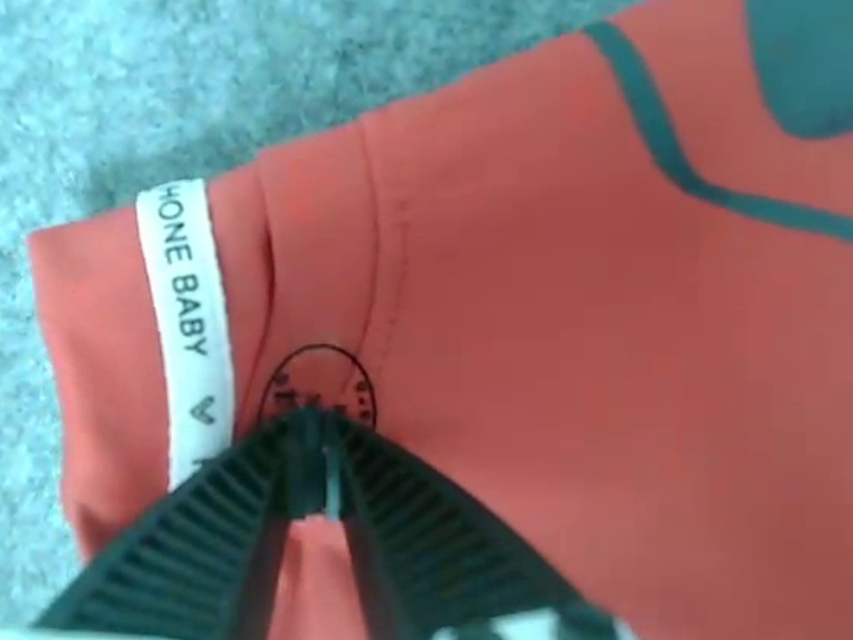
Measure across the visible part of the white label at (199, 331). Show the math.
Real size ≈ 1.1 cm
Edge pixels: (160, 336), (227, 328)
Size in the image = √((227 - 160)² + (336 - 328)²) = 67 px
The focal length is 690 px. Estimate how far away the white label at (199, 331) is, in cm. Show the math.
Distance from the camera = focal length · real size / size in the image = 690 · 1.1 / 67 = 11.3 cm
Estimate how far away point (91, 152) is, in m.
0.120
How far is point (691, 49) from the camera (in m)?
0.104
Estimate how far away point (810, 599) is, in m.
0.123
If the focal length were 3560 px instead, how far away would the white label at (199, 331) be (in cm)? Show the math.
Distance from the camera = focal length · real size / size in the image = 3560 · 1.1 / 67 = 58.4 cm
